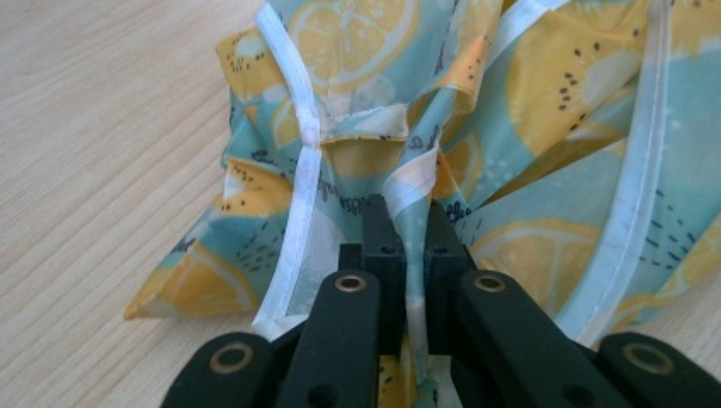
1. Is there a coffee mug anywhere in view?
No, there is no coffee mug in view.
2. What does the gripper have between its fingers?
Part of a fruit-patterned fabric item
3. Please tell me the depth of the fruit-print cloth at (x=545, y=128) as seen from the camera. I need it in centimeters. Number only.
11.7
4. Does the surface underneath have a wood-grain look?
Yes, a light wood grain
